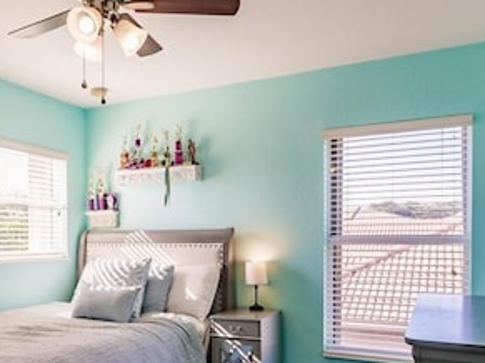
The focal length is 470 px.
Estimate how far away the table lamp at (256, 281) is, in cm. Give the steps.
Endpoints: (256, 260), (256, 311)
True span ≈ 38.3 cm
Span in the image = 311 − 260 = 51 px
Distance = focal length × true span / span in the image = 470 × 38.3 / 51 = 353.0 cm
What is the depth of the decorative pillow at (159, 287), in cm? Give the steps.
Endpoints: (163, 262), (153, 313)
True span ≈ 39.4 cm
Span in the image = √((163 − 153)² + (313 − 262)²) = 52 px
Distance = focal length × true span / span in the image = 470 × 39.4 / 52 = 356.1 cm
